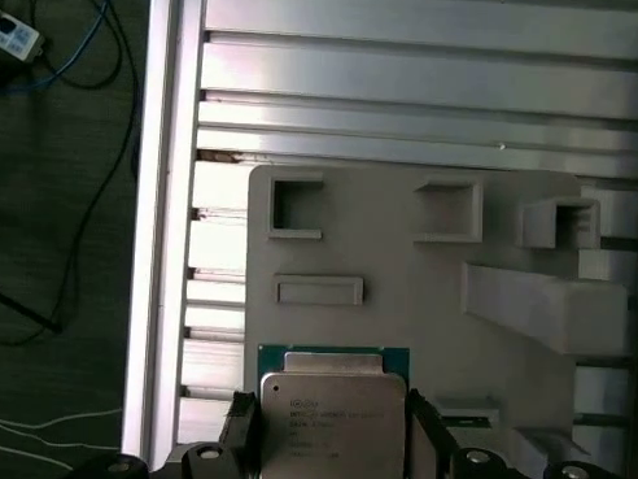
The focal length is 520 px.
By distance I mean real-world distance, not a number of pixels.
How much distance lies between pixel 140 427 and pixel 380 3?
0.326 meters

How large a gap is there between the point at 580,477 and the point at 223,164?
282 mm

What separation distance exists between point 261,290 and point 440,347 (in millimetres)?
123

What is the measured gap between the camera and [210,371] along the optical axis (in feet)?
1.128

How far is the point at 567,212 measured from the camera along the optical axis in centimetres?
32.0

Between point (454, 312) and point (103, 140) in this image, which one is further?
point (103, 140)

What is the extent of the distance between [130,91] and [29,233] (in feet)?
1.327

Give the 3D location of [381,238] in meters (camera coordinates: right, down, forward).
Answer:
(0.041, -0.001, 0.337)

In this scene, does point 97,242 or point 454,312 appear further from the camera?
point 97,242

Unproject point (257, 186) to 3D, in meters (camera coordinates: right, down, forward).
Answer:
(-0.040, -0.035, 0.336)

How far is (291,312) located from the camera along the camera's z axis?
333 mm

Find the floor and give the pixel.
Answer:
[1, 117]

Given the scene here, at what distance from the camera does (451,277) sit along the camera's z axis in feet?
1.110

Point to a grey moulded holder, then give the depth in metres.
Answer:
(405, 258), 0.337 metres

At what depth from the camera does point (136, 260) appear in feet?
1.113

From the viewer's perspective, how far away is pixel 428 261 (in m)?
0.338

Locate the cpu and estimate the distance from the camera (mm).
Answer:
(332, 448), 150 mm

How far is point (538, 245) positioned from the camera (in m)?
0.313

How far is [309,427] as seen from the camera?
0.149 m

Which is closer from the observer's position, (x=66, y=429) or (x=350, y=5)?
(x=350, y=5)
